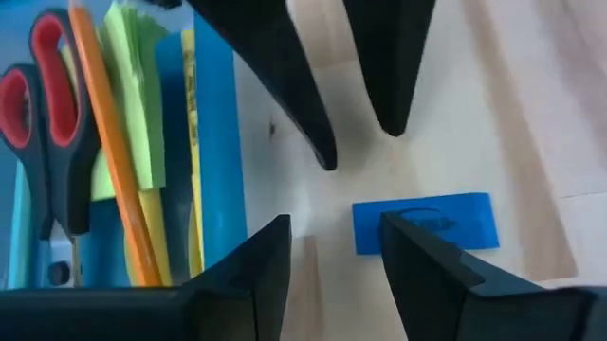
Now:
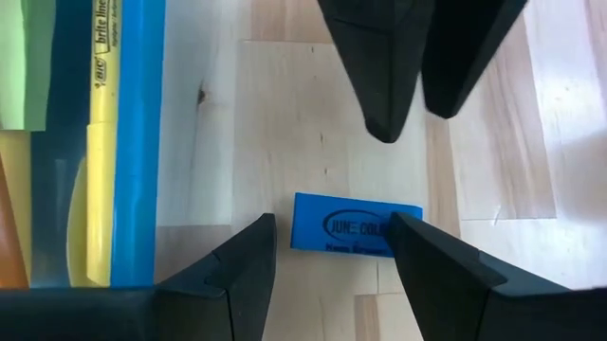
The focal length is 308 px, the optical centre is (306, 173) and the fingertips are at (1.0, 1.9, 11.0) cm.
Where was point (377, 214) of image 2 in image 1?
[436, 209]
